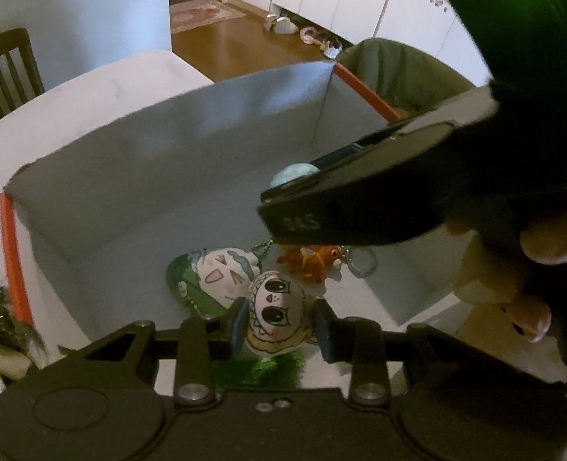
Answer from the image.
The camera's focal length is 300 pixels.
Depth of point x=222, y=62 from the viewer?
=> 167.7 cm.
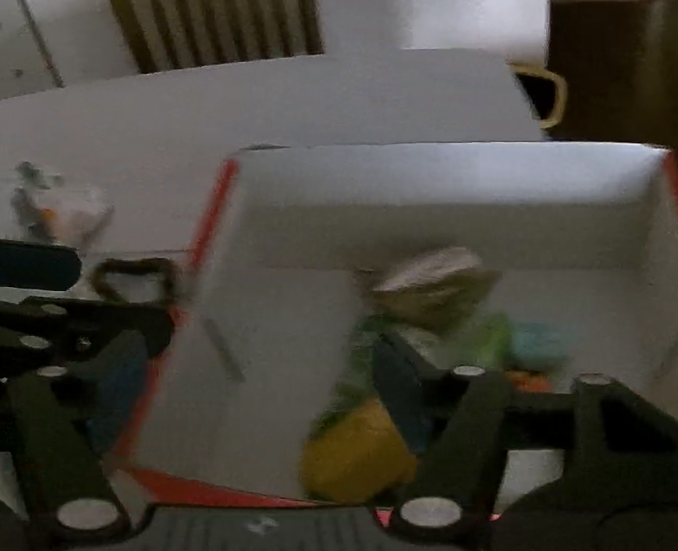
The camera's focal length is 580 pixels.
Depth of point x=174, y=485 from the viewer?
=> 23.4 cm.
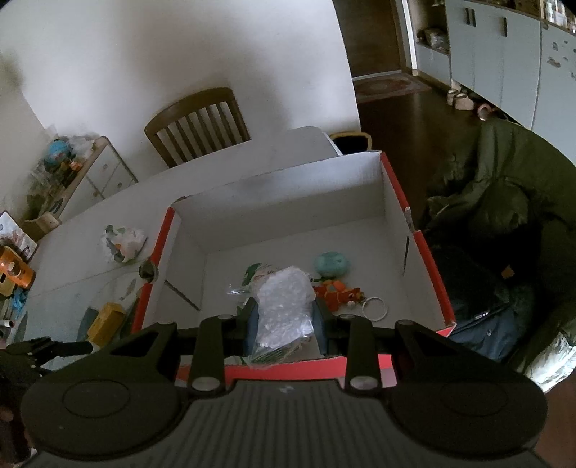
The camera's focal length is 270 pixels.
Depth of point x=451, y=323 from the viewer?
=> 14.8 cm.
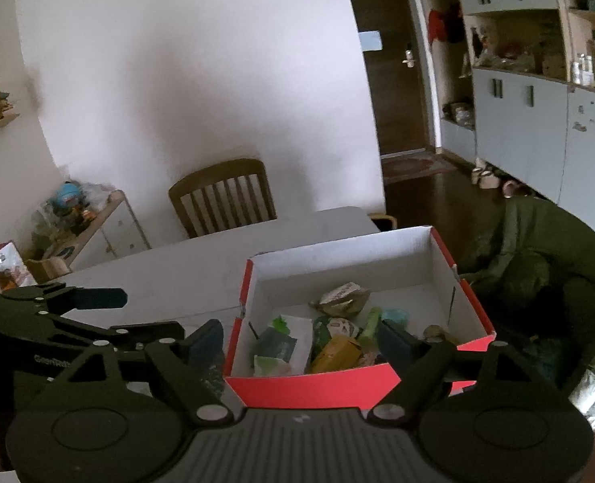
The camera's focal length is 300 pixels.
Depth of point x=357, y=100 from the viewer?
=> 123.7 cm.
